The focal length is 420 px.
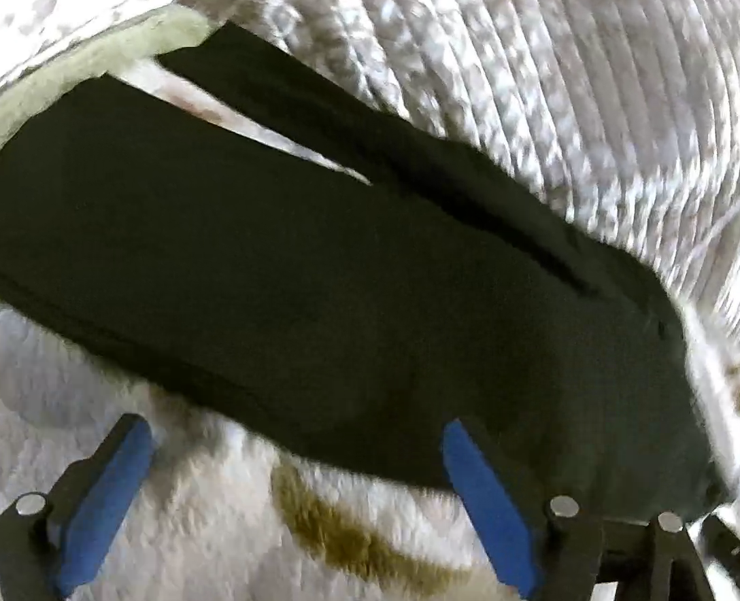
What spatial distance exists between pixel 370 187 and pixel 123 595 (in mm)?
234

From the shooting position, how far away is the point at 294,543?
10.9 cm

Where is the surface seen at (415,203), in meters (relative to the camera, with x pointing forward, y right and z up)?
(0.266, 0.030, 0.062)

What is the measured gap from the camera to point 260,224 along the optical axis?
177 mm

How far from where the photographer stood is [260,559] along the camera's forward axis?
10.0 cm

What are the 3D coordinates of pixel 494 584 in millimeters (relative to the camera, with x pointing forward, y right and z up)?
(130, 54, -108)

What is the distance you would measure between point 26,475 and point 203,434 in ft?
0.183

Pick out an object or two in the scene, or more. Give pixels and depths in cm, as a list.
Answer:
- quilted grey-white bedspread [505, 5]: 36.1 cm

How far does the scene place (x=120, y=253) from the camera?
0.130 m

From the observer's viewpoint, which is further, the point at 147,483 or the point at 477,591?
the point at 477,591

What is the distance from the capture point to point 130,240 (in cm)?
13.6

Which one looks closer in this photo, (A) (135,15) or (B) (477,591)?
(B) (477,591)

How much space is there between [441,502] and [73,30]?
349mm

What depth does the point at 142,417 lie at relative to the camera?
0.096m

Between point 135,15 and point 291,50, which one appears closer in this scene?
point 135,15

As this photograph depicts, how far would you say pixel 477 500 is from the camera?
0.090 meters

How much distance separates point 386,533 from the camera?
0.127 metres

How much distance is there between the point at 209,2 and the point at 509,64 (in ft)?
1.073
